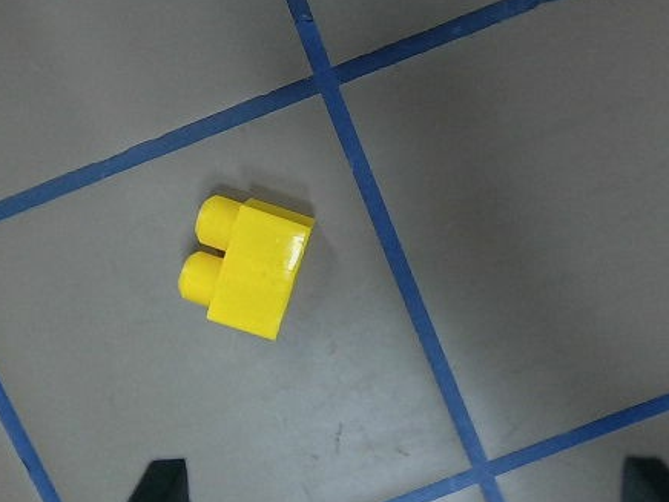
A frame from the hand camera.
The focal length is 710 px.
**Pixel (616, 34) is how far from the camera? Tell me briefly.**
Close to 367 mm.

**please estimate depth for the yellow block at (250, 267)
Tell me briefly.**
It's roughly 364 mm from the lens.

**How far is pixel (324, 501) from where the picture was taken? Tell me briefly.**
Its depth is about 426 mm.

